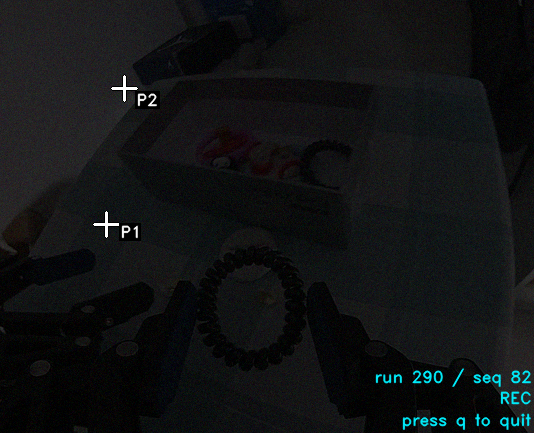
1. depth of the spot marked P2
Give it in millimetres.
1014mm
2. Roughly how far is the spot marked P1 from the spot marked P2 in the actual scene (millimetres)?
975mm
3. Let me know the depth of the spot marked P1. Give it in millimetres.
270mm
